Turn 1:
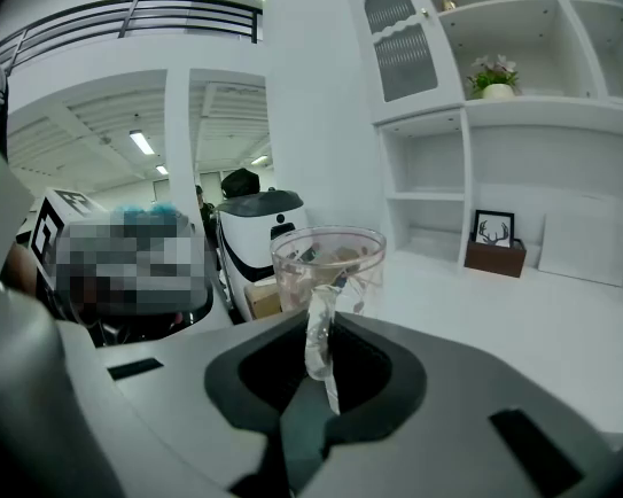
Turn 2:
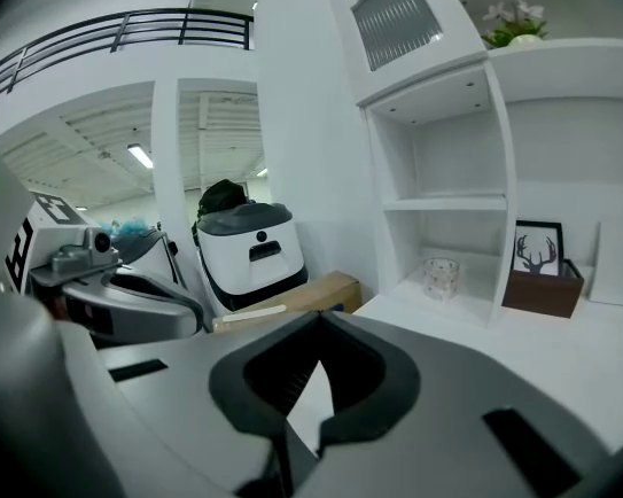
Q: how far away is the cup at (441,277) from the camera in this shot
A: 0.346 m.
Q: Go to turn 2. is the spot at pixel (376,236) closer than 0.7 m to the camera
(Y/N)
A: Y.
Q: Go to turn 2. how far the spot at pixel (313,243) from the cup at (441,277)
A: 0.865 m.
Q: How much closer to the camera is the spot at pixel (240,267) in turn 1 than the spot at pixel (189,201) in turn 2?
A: 3.049 m.
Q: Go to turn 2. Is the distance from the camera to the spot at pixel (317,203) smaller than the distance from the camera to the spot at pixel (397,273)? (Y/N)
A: N.
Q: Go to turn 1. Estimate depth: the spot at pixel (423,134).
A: 0.516 m.
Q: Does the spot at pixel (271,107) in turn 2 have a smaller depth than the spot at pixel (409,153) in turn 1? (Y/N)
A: N.
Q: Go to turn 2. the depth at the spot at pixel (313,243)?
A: 1.156 m.
